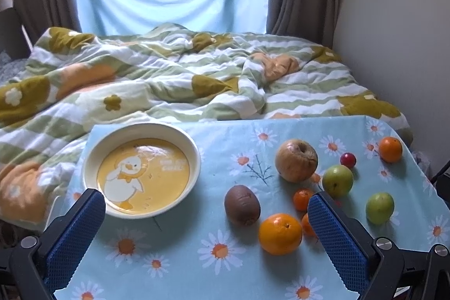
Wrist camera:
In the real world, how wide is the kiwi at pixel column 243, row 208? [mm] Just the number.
50
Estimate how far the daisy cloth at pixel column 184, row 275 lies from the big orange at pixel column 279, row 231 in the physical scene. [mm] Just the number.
135
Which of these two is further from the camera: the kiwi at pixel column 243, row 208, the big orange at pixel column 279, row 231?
kiwi
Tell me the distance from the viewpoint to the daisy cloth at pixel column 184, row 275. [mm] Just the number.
264
